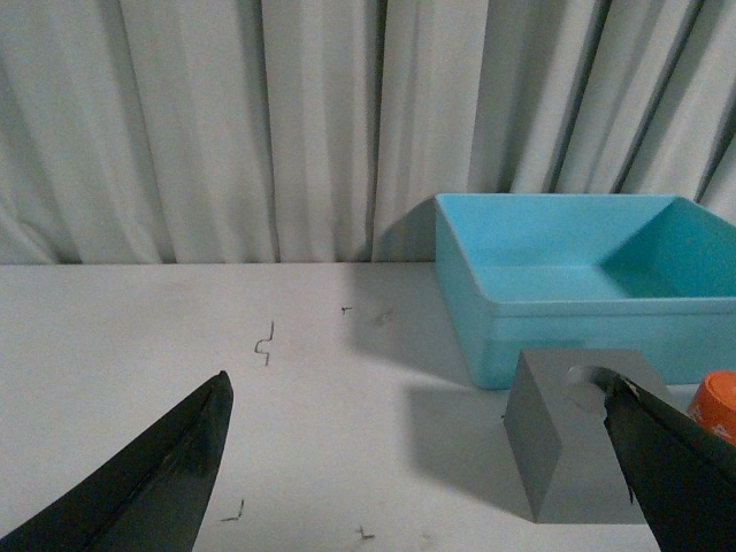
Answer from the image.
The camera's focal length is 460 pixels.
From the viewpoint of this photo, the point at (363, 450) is 365 mm away.
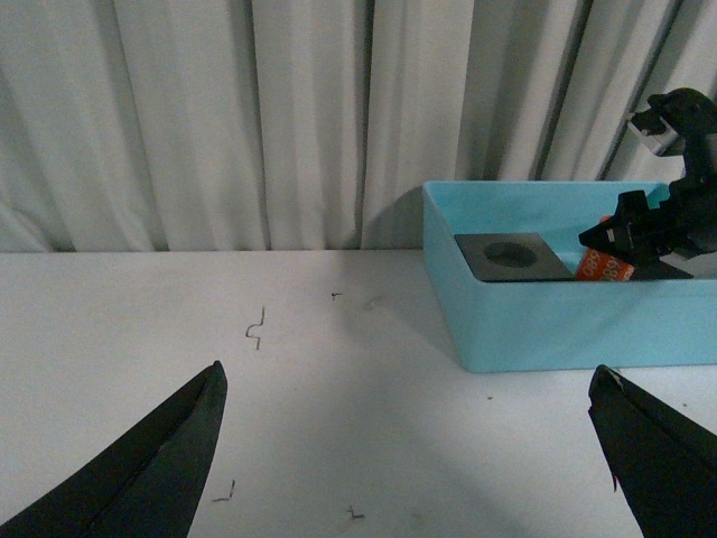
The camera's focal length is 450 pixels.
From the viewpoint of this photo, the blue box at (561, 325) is 385 mm away.
